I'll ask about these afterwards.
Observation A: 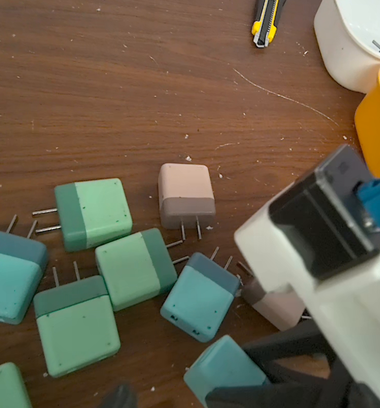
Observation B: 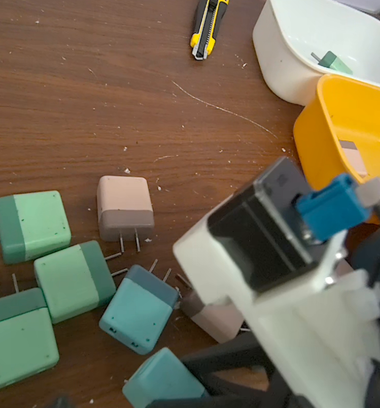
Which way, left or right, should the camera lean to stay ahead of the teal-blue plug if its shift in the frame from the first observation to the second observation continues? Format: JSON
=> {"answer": "left"}
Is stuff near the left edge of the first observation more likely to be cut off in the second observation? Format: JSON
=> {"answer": "yes"}
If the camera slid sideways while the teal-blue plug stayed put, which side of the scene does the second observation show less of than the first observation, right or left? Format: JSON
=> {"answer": "left"}
